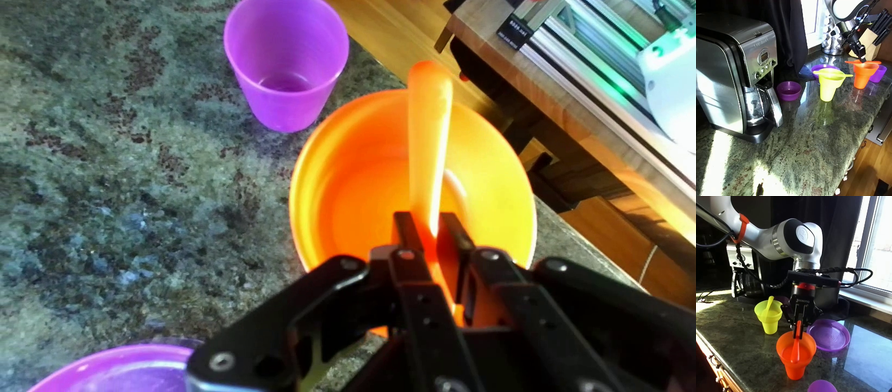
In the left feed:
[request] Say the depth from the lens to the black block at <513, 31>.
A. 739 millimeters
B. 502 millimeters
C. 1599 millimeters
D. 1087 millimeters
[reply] B
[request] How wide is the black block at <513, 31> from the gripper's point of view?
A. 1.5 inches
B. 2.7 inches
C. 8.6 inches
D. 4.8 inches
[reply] A
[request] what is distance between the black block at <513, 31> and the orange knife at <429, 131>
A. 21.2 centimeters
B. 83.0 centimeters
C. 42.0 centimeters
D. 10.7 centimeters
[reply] C
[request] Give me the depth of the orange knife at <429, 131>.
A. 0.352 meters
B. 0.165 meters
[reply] B
